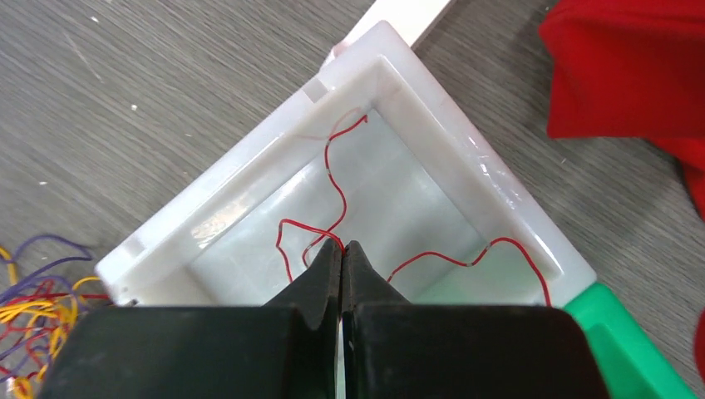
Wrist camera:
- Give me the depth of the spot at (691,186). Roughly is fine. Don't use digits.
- Nineteen centimetres.
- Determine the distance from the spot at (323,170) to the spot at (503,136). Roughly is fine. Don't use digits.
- Ten centimetres.
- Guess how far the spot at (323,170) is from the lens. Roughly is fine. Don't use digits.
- Twenty-one centimetres.
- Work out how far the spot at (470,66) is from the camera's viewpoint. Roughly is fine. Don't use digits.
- Twenty centimetres.
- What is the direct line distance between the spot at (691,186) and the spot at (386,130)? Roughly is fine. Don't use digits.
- Seventeen centimetres.
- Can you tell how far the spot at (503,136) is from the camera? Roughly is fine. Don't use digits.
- Twenty centimetres.
